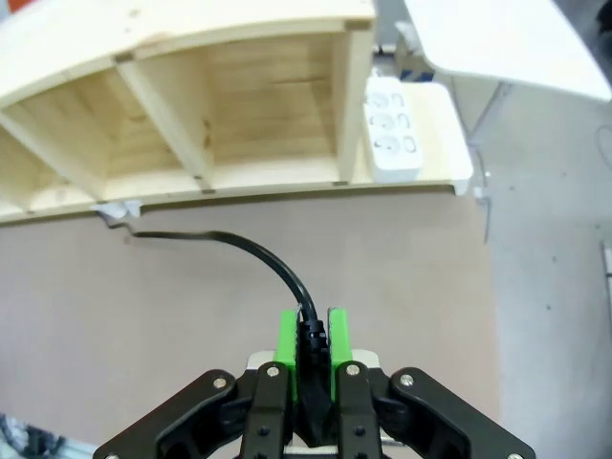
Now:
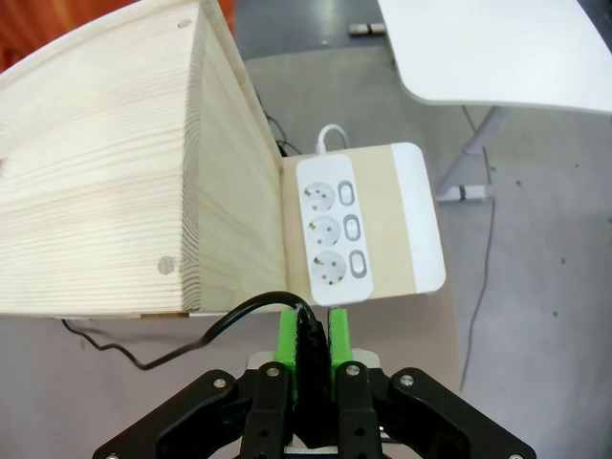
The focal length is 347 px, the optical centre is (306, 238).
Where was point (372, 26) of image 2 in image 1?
[383, 47]
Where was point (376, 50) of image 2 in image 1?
[385, 67]
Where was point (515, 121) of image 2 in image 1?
[509, 135]
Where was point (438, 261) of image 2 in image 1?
[466, 159]
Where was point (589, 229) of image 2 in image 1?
[577, 232]
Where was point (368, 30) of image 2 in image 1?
[379, 50]
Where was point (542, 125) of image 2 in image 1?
[533, 140]
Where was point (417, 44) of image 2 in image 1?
[436, 32]
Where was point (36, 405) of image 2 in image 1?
[52, 313]
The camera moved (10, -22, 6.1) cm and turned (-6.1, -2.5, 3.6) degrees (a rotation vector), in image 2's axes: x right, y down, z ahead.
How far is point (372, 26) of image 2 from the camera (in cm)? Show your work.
Same point in image 1: (383, 47)
Lens distortion: too large to triangulate
Depth ≈ 165.1 cm
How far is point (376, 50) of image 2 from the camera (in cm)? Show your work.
Same point in image 1: (385, 67)
Lens distortion: too large to triangulate
Depth ≈ 163.0 cm
